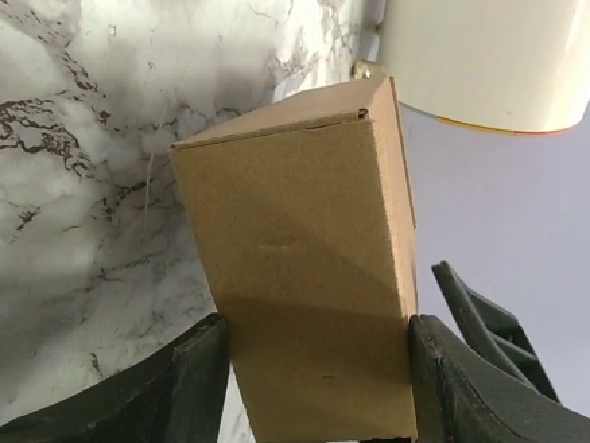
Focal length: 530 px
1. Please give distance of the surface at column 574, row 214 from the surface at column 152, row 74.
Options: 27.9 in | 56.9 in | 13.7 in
27.9 in
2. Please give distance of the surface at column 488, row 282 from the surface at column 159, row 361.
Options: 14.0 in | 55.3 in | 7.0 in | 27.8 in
27.8 in
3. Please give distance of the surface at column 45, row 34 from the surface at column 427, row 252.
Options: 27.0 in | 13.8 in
27.0 in
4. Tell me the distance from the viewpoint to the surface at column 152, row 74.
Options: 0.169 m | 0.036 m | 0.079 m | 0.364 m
0.169 m
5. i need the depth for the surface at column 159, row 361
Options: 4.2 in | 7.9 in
4.2 in
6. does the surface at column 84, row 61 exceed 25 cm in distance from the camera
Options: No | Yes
No
